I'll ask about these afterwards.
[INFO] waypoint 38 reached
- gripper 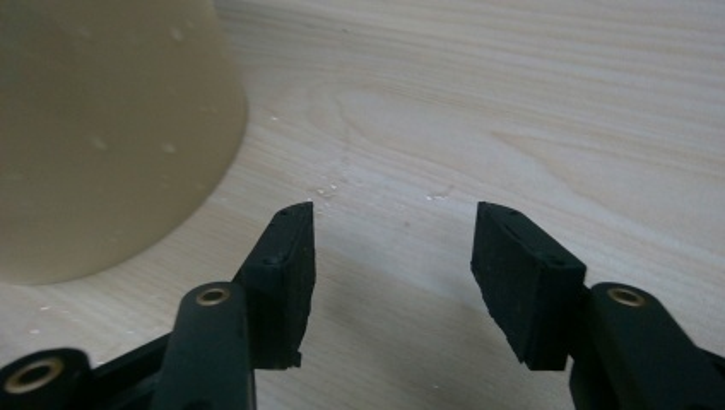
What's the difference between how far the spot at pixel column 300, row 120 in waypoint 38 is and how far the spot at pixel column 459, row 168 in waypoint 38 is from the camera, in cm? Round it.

2 centimetres

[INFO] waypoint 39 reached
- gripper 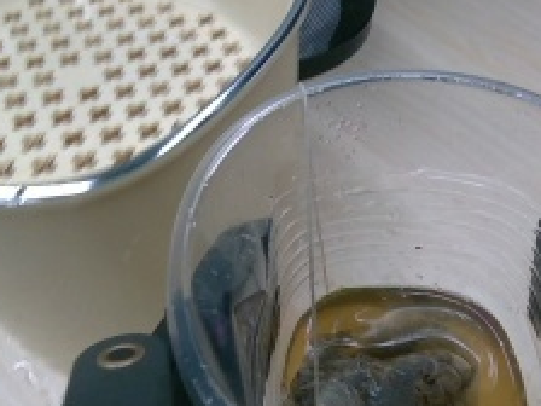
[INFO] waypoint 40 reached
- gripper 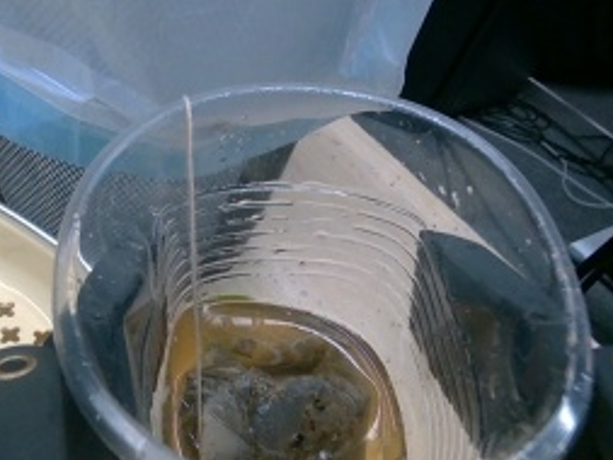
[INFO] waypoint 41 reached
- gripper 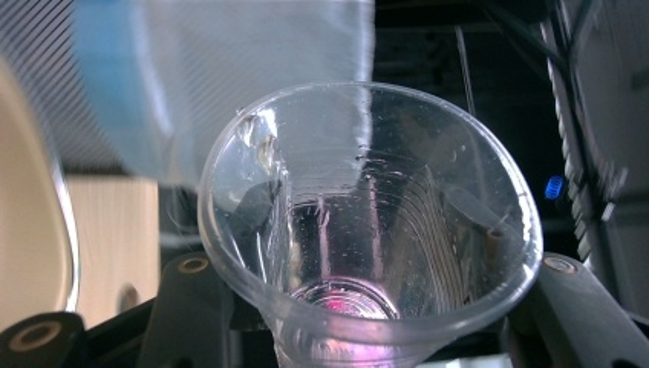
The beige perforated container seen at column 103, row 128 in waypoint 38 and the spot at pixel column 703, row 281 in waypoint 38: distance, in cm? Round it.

18 centimetres

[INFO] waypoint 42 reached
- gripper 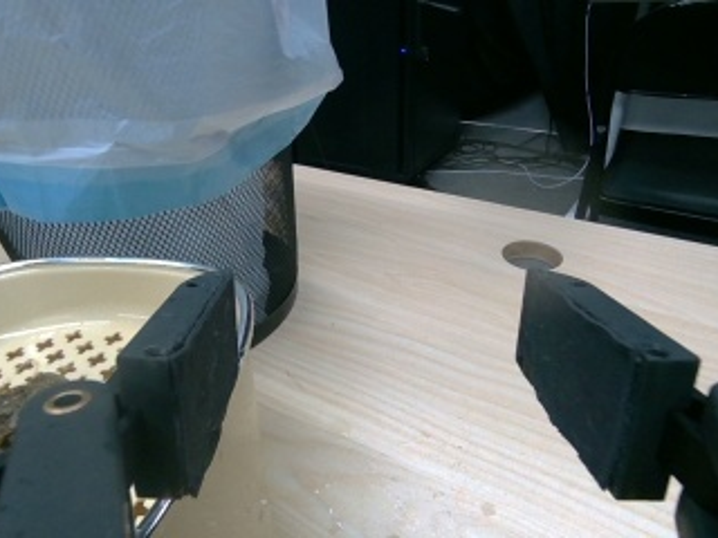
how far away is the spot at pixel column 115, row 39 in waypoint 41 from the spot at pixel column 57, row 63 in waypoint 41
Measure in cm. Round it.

4 centimetres

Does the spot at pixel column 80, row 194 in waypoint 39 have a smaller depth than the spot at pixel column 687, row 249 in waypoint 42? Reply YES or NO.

YES

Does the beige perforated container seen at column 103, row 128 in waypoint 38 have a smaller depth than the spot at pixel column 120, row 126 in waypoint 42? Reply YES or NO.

YES

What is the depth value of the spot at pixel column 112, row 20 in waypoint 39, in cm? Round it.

22 centimetres

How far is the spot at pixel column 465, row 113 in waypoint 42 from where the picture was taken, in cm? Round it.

247 centimetres

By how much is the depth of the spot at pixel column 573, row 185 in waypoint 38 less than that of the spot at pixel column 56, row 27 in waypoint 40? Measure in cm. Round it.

4 centimetres

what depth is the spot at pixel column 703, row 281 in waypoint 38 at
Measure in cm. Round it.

11 centimetres

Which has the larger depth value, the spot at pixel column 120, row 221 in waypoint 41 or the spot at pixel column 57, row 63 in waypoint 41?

the spot at pixel column 120, row 221 in waypoint 41

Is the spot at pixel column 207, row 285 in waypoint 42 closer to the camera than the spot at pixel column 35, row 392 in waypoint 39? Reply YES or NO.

YES

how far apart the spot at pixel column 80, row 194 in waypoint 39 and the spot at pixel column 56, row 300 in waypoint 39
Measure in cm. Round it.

6 centimetres

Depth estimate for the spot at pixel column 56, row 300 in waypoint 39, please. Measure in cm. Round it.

17 centimetres

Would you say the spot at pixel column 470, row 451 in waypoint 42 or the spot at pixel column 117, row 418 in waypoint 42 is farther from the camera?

the spot at pixel column 470, row 451 in waypoint 42

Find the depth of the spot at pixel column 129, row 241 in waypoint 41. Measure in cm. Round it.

45 centimetres

